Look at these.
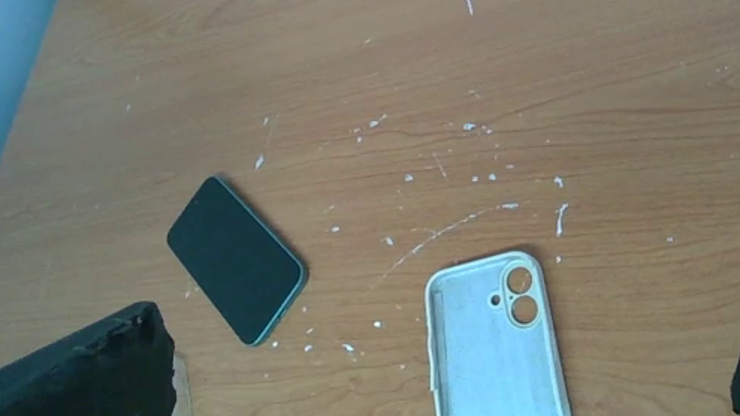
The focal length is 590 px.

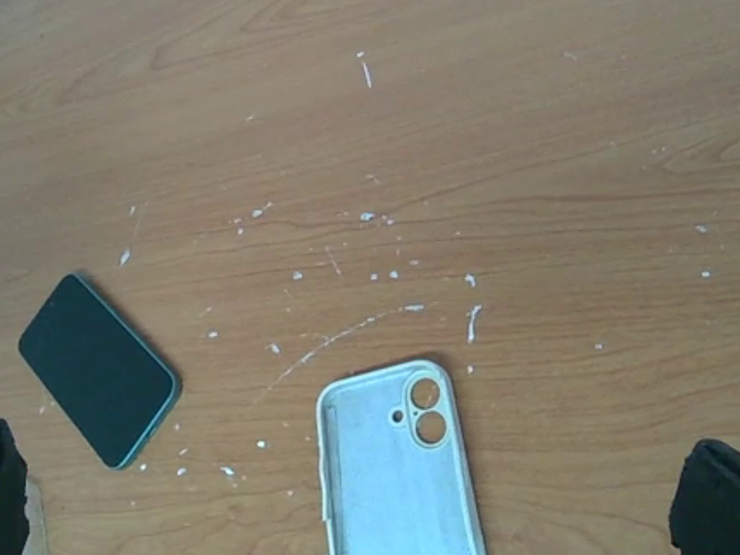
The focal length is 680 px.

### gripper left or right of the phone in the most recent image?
right

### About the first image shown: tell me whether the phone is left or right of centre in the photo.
left

